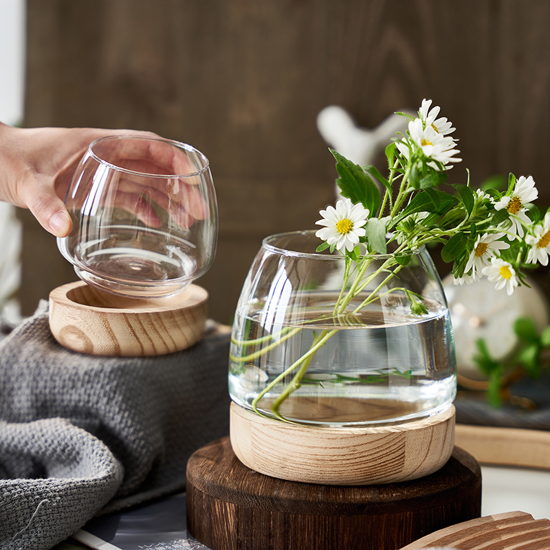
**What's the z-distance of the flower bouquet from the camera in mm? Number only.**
618

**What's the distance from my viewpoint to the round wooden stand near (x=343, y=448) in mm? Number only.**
605

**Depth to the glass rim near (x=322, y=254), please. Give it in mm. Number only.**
654

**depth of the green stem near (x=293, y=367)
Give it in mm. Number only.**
611

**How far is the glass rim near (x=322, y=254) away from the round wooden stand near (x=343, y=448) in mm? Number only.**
136

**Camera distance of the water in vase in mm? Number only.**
604

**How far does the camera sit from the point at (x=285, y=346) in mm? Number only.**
614

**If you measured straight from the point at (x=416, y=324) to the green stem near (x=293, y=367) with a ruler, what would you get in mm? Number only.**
86

